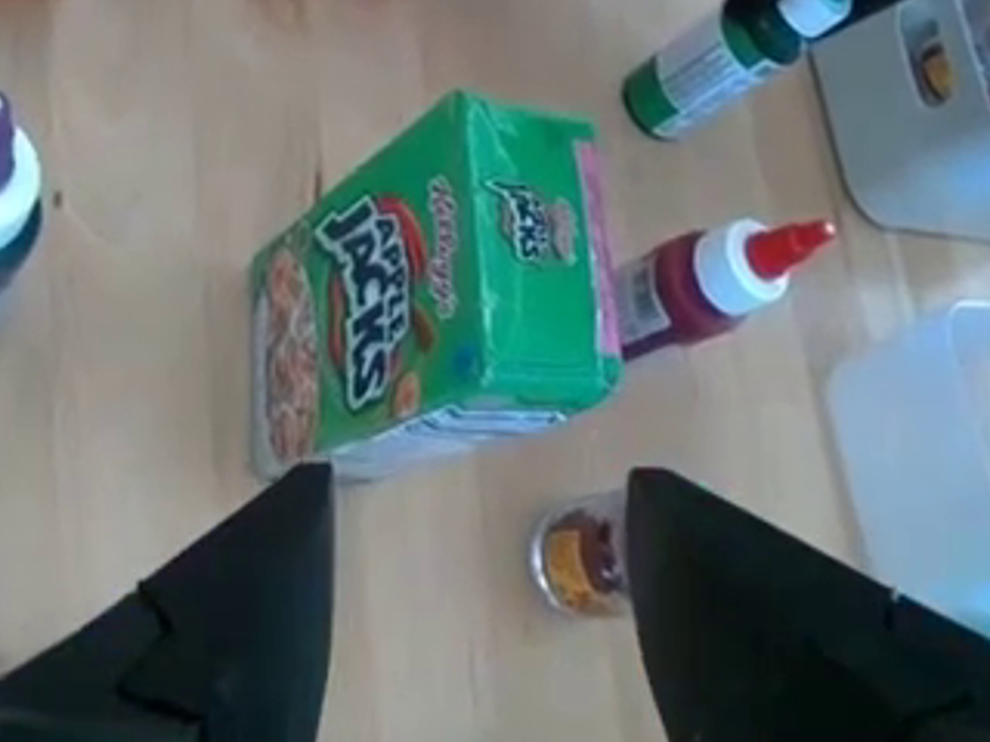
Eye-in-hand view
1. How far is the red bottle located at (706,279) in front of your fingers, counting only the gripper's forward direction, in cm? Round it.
20 cm or so.
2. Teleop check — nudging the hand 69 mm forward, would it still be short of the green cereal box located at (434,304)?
yep
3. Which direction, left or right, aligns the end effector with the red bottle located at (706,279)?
Going by the photo, right.
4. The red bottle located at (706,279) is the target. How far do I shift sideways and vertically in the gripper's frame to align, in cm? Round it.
You'd move 8 cm right and 4 cm down.
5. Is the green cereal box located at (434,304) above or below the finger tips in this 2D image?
The green cereal box located at (434,304) appears above the finger tips in the 2D image.
